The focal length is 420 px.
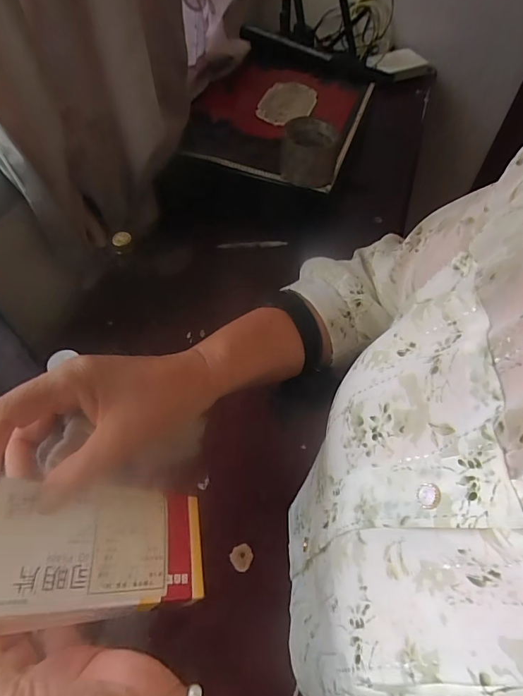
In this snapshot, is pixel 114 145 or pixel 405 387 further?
pixel 114 145

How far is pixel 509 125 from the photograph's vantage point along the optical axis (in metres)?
1.125

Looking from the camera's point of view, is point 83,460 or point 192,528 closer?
point 83,460

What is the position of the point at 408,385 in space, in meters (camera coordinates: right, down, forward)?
(0.086, 0.022, 0.240)

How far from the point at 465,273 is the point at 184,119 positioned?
1.920 ft

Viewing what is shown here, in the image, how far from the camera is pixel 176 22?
58.2 centimetres

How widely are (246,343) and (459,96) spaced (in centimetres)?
124.0

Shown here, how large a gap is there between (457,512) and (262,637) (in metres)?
0.342

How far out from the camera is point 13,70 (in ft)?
1.350

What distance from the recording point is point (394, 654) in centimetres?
18.9

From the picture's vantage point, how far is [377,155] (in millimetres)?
1009

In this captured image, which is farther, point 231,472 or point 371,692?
point 231,472

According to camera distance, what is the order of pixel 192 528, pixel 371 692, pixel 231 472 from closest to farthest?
pixel 371 692
pixel 192 528
pixel 231 472

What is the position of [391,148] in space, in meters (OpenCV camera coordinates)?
(0.325, -0.497, 1.028)

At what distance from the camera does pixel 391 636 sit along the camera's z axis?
0.194 metres

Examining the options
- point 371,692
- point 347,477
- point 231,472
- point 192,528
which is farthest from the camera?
point 231,472

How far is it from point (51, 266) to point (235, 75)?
521 millimetres

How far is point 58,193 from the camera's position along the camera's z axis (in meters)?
0.525

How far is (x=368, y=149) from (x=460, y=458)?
0.960m

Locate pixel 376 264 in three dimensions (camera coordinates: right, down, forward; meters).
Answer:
(0.097, -0.070, 0.347)

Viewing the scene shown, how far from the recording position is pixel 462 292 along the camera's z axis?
0.759 ft

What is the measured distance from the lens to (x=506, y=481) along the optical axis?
0.177 metres

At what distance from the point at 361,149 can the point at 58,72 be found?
708mm
